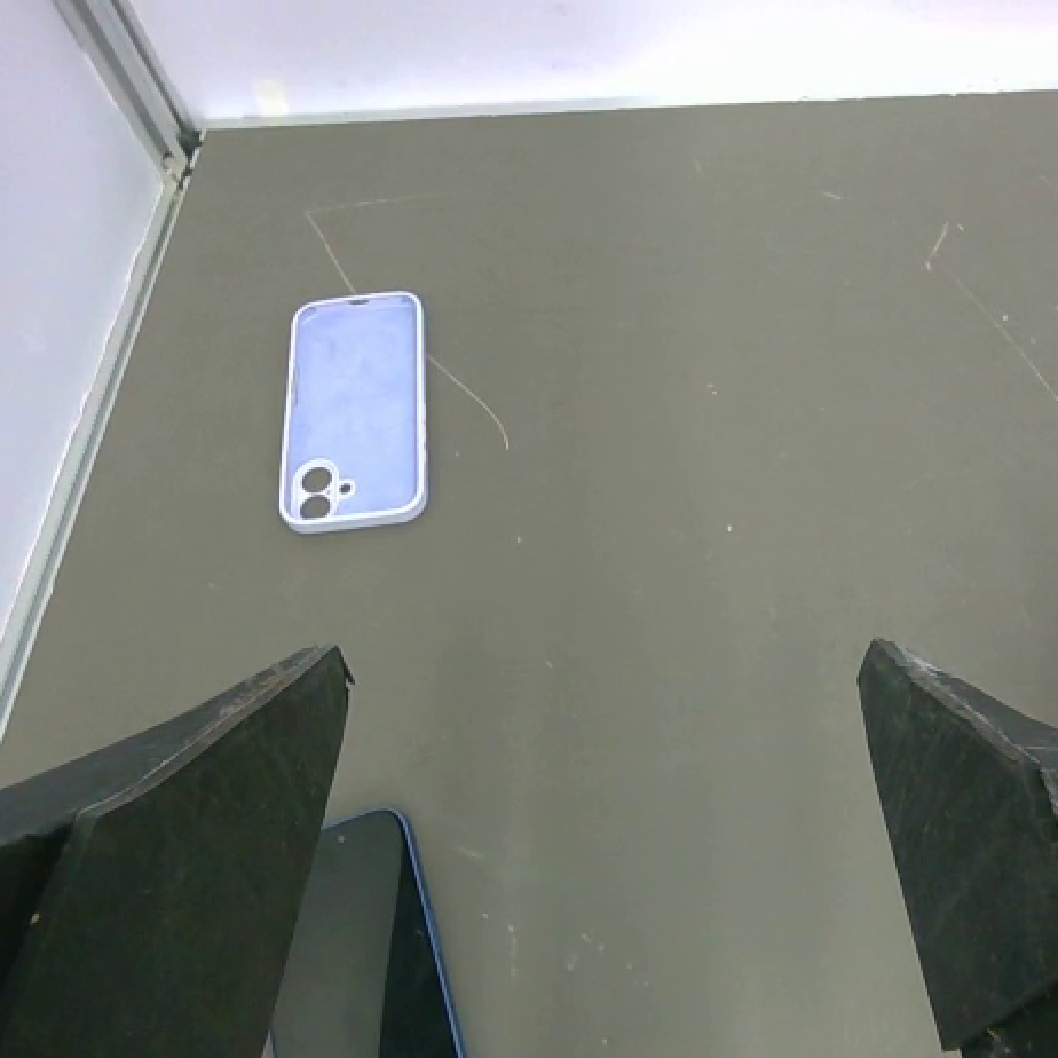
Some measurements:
[request] What's the grasp width for the blue case (centimeters)? Leave out the unit.
[reply] 8.1
[request] If I'm looking through this camera, how far away is the blue case (centimeters)? Leave out the unit.
[reply] 49.4
[request] What is the direct line distance between the blue-edged phone at [365, 965] and the blue case at [358, 411] (centimeters)? Leave out the unit.
[reply] 28.2
